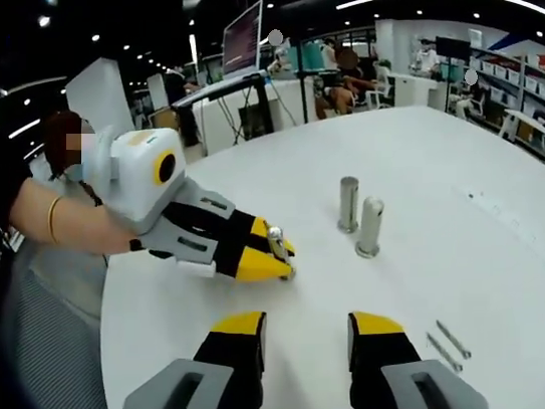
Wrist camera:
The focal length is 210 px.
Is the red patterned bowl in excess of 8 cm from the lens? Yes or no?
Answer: Can't see any red patterned bowl.
